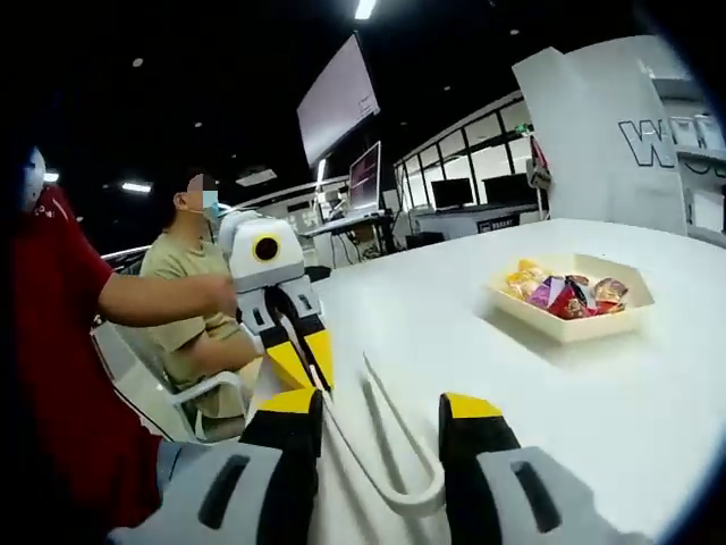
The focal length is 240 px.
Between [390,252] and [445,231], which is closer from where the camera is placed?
[390,252]

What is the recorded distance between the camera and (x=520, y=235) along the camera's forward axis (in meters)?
0.631

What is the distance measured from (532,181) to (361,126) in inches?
89.54

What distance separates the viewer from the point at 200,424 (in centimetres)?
52.9

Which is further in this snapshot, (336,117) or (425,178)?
(425,178)

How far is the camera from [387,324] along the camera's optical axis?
284 millimetres

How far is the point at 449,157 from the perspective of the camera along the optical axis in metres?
4.212

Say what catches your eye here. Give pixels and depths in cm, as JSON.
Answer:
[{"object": "tray", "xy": [572, 330], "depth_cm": 13.8}, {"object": "table", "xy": [453, 317], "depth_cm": 26.4}]

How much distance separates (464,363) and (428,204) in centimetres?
536.0

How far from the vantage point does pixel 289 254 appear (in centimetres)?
22.1

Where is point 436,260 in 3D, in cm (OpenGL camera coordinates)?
(13.5, 5.6, -53.3)

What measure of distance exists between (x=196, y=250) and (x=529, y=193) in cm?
339.9

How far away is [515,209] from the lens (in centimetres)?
210.7

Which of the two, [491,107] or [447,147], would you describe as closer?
[491,107]

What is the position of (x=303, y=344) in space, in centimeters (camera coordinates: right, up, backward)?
(-6.0, -4.9, -18.6)

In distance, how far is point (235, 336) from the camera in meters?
0.579

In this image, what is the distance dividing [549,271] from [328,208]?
5645mm

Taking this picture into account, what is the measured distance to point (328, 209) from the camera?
213.89 inches
